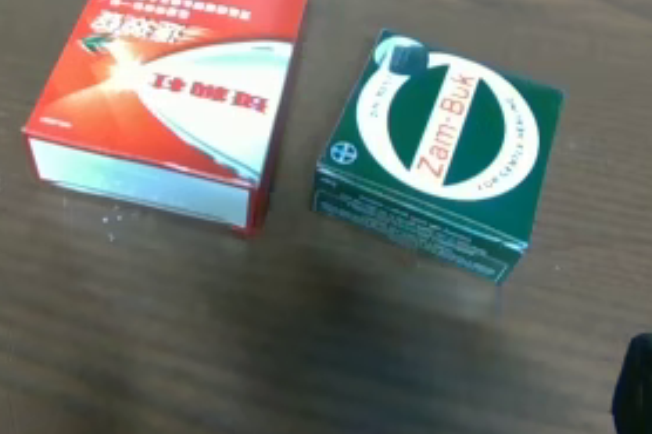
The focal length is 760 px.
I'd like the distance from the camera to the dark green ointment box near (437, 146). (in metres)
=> ~0.227 m
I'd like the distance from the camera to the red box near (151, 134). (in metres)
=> ~0.221 m
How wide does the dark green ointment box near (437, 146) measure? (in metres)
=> ~0.061 m
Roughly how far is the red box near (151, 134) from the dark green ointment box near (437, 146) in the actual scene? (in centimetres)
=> ~8.5 cm
